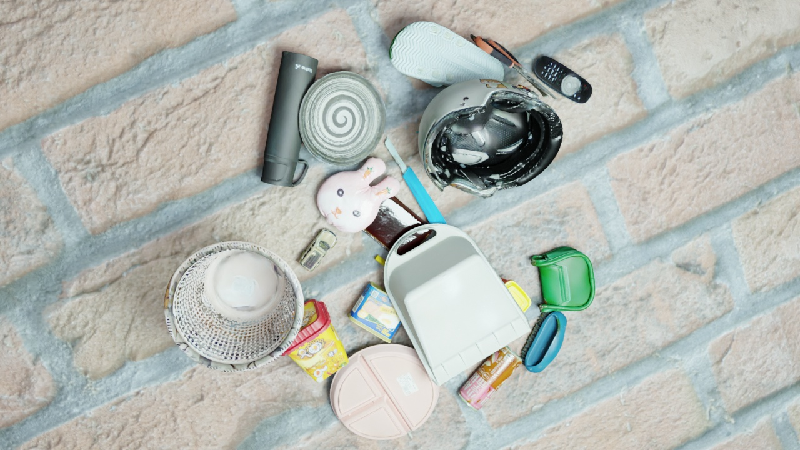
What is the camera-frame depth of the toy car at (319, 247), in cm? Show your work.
Edges: (331, 231), (303, 267)
Actual size parallel to the image plane ≈ 9.1 cm
Apparent size = √((331 - 303)² + (267 - 231)²) = 46 px
Focal length ≈ 570 px
Distance = focal length · actual size / apparent size = 570 · 9.1 / 46 = 112.8 cm
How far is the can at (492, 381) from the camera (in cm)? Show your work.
Edges: (514, 352), (466, 404)
Actual size parallel to the image plane ≈ 14.8 cm
Apparent size = √((514 - 466)² + (404 - 352)²) = 71 px
Distance = focal length · actual size / apparent size = 570 · 14.8 / 71 = 118.8 cm
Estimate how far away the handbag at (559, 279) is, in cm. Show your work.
Edges: (562, 246), (562, 311)
Actual size parallel to the image plane ≈ 13.6 cm
Apparent size = 311 - 246 = 65 px
Distance = focal length · actual size / apparent size = 570 · 13.6 / 65 = 119.3 cm
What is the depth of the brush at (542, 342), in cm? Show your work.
Edges: (564, 314), (528, 371)
Actual size parallel to the image plane ≈ 14.1 cm
Apparent size = √((564 - 528)² + (371 - 314)²) = 67 px
Distance = focal length · actual size / apparent size = 570 · 14.1 / 67 = 120.0 cm
